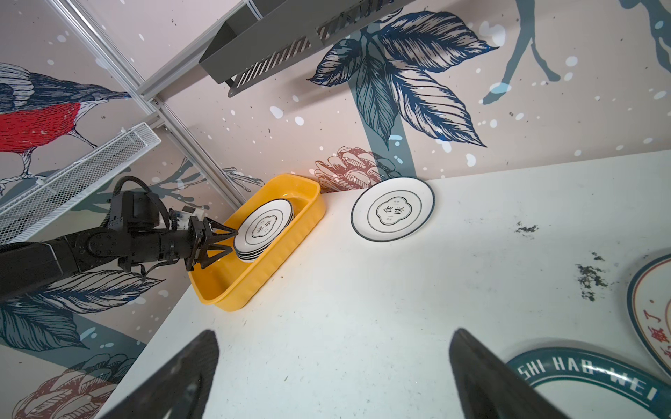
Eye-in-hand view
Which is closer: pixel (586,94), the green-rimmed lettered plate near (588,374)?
The green-rimmed lettered plate near (588,374) is closer.
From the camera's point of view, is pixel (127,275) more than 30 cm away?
yes
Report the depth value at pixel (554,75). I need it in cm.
About 36.0 cm from the camera.
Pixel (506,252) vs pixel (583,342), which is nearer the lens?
Pixel (583,342) is nearer the lens.
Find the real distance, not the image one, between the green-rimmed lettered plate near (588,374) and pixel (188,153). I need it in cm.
Somewhere around 93.0 cm.
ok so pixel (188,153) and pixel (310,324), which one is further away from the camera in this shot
Pixel (188,153), by depth.
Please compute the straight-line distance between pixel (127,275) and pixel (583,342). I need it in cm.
Close to 87.8 cm.
